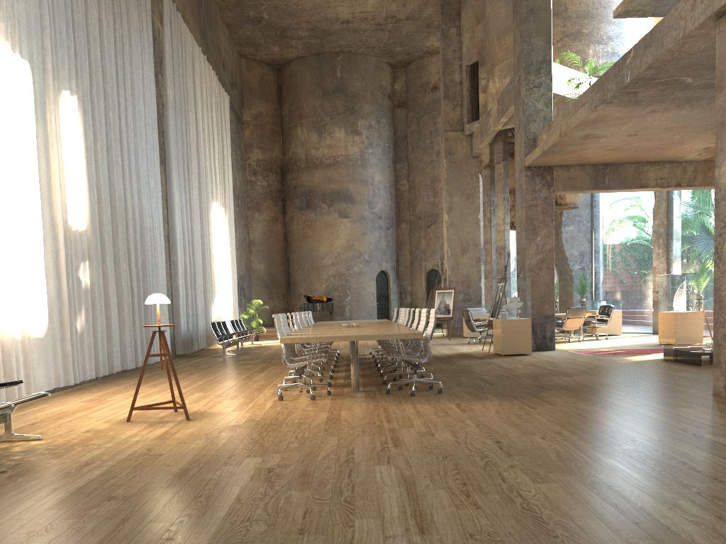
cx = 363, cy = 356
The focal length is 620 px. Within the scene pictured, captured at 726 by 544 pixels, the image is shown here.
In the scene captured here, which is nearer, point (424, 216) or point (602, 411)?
point (602, 411)

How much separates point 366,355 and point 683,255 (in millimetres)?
26851

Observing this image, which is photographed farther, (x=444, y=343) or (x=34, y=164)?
(x=444, y=343)

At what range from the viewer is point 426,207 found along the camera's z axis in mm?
26993

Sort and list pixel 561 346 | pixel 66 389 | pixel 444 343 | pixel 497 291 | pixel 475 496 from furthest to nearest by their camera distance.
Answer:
pixel 497 291, pixel 444 343, pixel 561 346, pixel 66 389, pixel 475 496

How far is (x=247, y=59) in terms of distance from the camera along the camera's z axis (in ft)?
85.3

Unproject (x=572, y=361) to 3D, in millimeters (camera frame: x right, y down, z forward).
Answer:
(3625, 94, 10781)

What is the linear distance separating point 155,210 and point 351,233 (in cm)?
1361

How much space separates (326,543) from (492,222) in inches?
761

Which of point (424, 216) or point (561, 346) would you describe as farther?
point (424, 216)

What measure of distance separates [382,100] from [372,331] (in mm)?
21788

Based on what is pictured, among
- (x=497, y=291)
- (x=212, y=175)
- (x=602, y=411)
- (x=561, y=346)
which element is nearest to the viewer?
(x=602, y=411)

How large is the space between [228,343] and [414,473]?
39.8ft

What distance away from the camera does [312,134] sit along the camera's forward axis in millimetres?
26106

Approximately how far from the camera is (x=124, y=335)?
11.2m

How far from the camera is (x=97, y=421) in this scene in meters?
6.39

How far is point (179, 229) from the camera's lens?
49.6ft

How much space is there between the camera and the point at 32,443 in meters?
5.35

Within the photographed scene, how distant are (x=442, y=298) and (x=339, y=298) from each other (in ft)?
28.3

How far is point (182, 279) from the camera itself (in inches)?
599

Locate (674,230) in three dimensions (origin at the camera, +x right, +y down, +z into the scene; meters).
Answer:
(14.36, -5.79, 28.72)

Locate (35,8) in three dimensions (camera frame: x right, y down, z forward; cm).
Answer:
(-444, -471, 845)

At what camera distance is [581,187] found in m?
13.0
